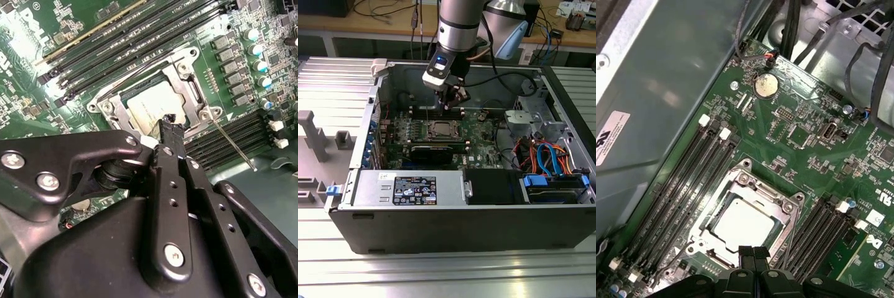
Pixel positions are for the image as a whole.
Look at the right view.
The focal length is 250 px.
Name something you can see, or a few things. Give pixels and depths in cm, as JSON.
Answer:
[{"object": "cpu cover", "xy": [755, 187], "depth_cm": 21.5}]

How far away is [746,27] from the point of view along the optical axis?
213mm

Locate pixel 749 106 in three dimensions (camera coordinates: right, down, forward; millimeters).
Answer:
(3, -38, 218)

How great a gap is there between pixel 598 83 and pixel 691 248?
0.187 meters

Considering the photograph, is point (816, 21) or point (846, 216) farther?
point (816, 21)

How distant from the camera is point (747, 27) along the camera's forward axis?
213mm

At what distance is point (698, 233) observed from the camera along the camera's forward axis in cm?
22.1

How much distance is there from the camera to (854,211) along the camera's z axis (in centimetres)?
20.2

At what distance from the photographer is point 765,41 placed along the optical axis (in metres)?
0.233

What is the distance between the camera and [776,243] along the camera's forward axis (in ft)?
0.719

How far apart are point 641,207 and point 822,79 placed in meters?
0.205

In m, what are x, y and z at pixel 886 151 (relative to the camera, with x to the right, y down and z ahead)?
(0.124, 0.002, 0.219)

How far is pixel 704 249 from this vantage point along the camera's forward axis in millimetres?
217

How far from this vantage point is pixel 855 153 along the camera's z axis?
0.720 feet

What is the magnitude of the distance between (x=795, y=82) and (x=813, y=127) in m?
0.043

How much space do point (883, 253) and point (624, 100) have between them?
241 millimetres

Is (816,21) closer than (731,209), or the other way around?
(731,209)

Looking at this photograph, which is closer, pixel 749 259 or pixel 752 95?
pixel 749 259
